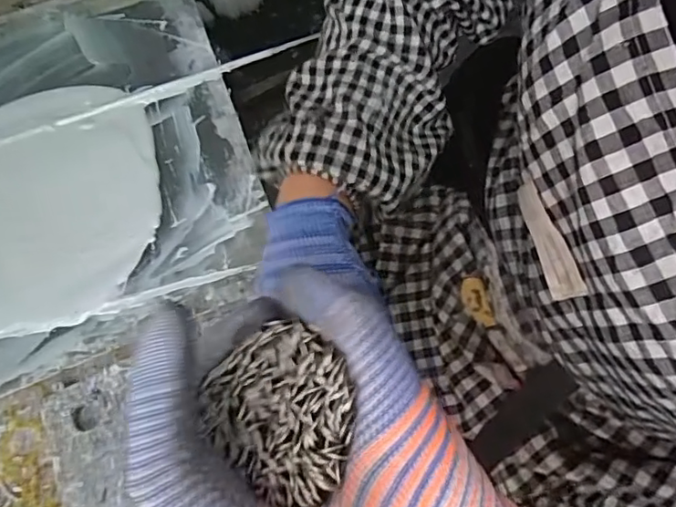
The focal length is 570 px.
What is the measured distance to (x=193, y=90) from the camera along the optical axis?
49.0 centimetres

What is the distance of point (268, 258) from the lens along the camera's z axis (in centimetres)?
31.4

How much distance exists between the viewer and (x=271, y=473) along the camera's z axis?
0.183 m

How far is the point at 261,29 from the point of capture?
1320 millimetres

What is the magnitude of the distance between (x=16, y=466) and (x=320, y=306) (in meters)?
0.329

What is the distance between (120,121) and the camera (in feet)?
1.571

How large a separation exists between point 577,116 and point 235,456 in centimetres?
19.3

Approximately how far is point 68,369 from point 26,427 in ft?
0.145

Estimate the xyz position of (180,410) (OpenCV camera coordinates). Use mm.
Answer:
(-43, 41, 163)

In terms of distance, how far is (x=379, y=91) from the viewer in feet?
1.111

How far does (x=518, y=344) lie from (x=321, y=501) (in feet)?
0.968

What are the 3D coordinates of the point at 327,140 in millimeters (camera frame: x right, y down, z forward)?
(-6, -65, 319)

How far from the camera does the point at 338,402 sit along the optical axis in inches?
7.23

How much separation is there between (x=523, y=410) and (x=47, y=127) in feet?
1.455

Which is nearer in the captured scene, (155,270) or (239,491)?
(239,491)

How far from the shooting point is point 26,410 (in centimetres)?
42.2

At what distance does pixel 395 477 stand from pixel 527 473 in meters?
0.317

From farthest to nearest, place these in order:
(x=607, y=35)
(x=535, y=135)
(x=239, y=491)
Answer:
(x=535, y=135) → (x=607, y=35) → (x=239, y=491)

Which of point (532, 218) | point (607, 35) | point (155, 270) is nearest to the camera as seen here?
point (607, 35)

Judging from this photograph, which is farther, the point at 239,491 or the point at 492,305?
the point at 492,305

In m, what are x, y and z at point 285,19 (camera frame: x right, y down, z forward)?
(-0.129, -0.571, 1.336)

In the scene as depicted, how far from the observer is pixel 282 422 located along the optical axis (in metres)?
0.185

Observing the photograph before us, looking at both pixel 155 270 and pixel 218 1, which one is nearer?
pixel 155 270
